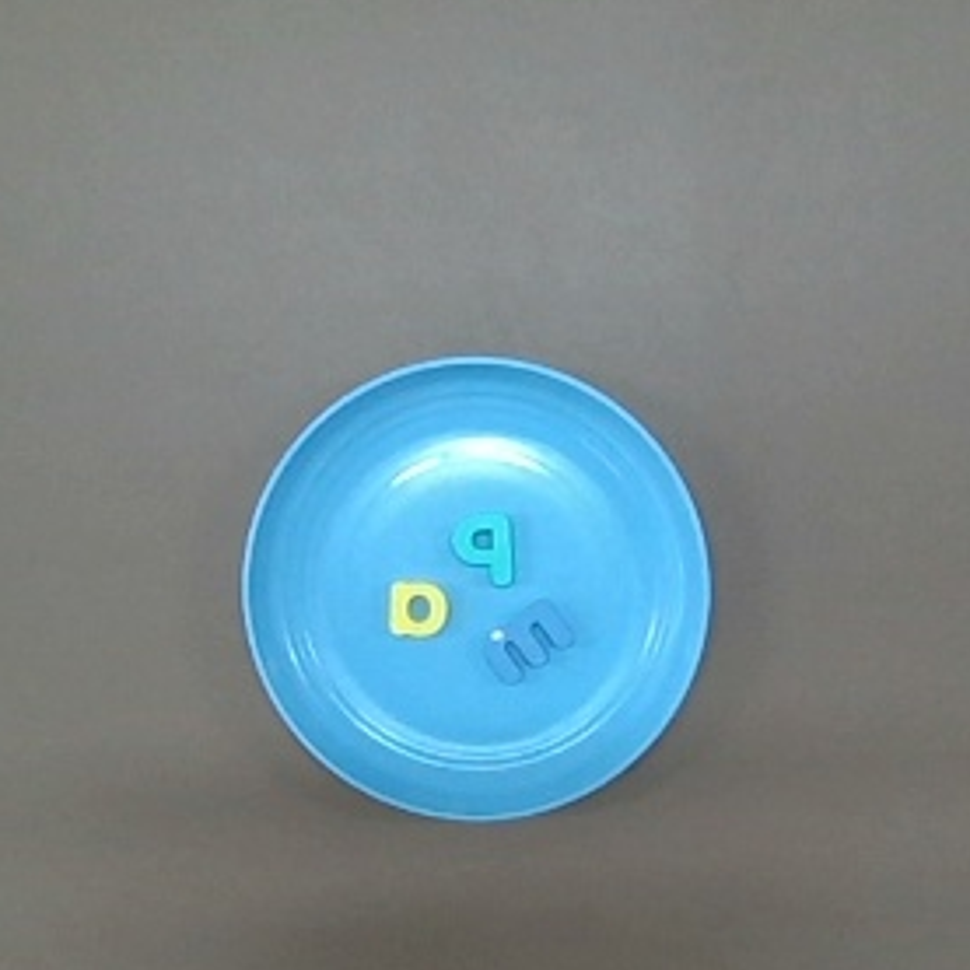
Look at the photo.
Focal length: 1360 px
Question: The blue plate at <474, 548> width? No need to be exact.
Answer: Around 20 cm, I'd say.

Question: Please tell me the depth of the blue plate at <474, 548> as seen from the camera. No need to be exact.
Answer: 59 cm, roughly.

